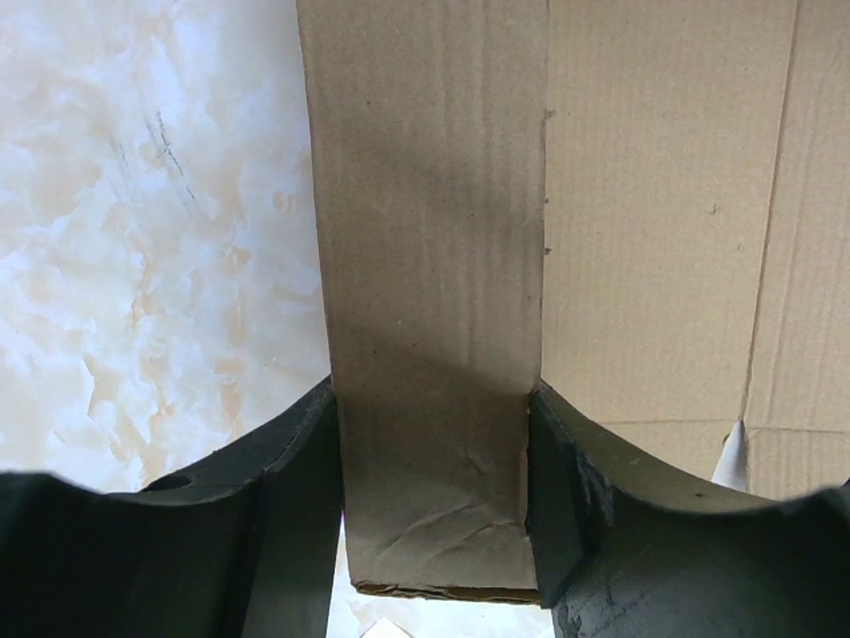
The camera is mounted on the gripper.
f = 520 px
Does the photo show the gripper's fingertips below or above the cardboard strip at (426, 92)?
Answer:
Below.
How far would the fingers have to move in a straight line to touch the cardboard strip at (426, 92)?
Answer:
Approximately 3.1 in.
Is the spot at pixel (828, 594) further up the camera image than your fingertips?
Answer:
No.
